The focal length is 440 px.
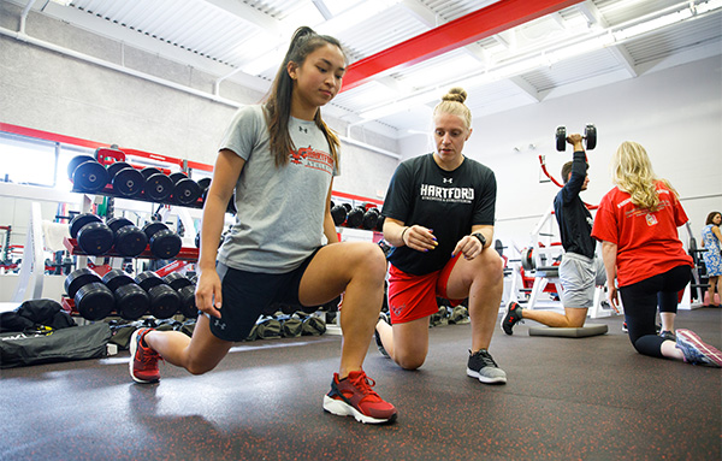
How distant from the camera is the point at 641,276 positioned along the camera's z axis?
2064 mm

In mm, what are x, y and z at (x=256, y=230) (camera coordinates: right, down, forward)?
(-288, 0, 1206)

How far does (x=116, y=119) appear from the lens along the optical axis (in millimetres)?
6277

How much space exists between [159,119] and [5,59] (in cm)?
191

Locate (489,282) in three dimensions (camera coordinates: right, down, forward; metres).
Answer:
(0.49, 0.20, 1.66)

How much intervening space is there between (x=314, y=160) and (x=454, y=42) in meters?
4.82

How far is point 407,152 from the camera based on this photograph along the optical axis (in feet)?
35.1

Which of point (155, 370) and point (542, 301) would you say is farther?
point (542, 301)

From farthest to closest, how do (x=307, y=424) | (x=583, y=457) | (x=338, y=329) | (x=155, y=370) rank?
1. (x=338, y=329)
2. (x=155, y=370)
3. (x=307, y=424)
4. (x=583, y=457)

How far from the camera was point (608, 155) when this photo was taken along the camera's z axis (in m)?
7.71

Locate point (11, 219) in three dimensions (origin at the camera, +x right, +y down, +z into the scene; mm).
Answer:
(-6358, -197, 7934)

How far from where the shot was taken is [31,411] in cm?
136

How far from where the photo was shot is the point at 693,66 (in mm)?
7156

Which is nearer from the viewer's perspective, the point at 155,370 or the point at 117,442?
the point at 117,442

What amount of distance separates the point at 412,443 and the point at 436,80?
26.1ft

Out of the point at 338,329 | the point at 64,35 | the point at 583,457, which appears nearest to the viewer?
the point at 583,457

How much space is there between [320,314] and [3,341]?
2265 mm

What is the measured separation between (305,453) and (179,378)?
43.9 inches

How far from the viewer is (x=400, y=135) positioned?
10.9 meters

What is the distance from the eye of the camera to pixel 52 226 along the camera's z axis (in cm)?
391

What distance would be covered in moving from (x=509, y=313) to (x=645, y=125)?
6106 millimetres

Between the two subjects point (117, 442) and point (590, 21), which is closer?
point (117, 442)

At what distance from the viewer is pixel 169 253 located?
3051 millimetres
